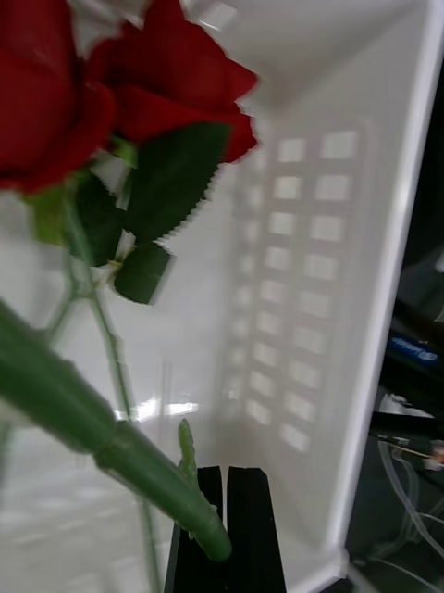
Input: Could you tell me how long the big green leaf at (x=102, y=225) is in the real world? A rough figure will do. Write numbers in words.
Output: Four centimetres.
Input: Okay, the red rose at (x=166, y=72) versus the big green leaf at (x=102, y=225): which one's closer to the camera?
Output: The red rose.
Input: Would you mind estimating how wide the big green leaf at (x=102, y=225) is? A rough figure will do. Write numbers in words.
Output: Two centimetres.
